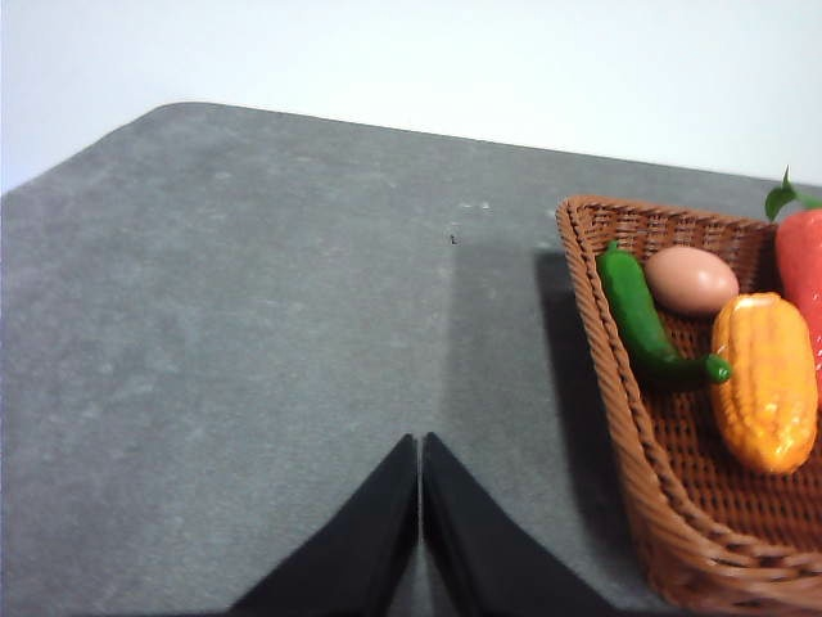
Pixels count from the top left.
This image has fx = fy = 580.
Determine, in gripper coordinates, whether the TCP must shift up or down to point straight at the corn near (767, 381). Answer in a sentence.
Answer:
Go down.
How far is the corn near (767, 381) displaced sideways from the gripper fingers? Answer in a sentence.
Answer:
That's 0.158 m to the right.
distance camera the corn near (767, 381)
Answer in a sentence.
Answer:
The depth is 0.269 m.
